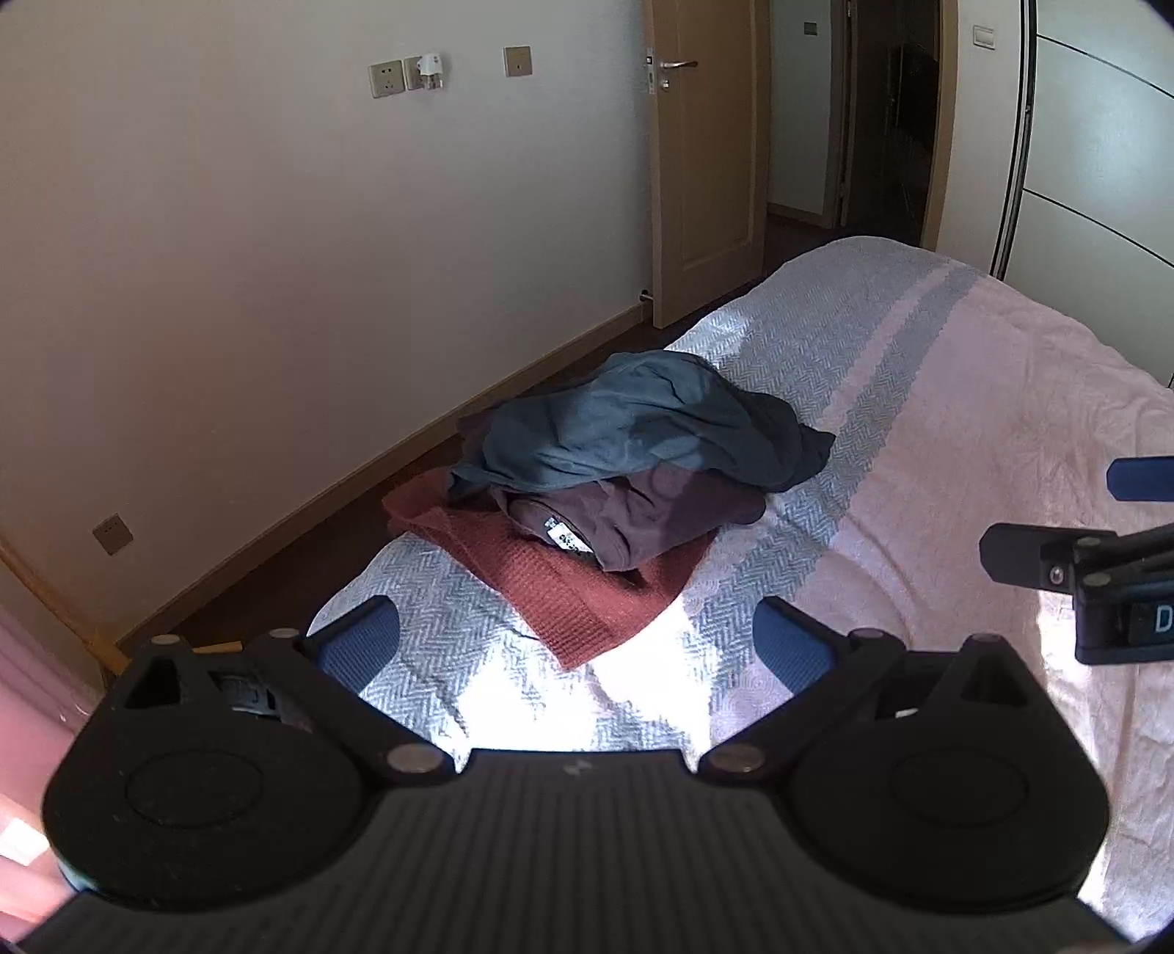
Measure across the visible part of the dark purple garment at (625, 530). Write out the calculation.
True size ≈ 9.2 cm
Edges: (619, 477), (631, 571)
Size in the image = √((631 - 619)² + (571 - 477)²) = 95 px
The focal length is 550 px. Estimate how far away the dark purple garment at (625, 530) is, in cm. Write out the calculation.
Depth = focal length · true size / size in the image = 550 · 9.2 / 95 = 53.3 cm
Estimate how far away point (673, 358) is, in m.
0.623
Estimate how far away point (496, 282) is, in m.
1.526
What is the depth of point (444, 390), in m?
1.582
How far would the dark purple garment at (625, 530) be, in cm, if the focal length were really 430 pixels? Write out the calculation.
Depth = focal length · true size / size in the image = 430 · 9.2 / 95 = 41.6 cm
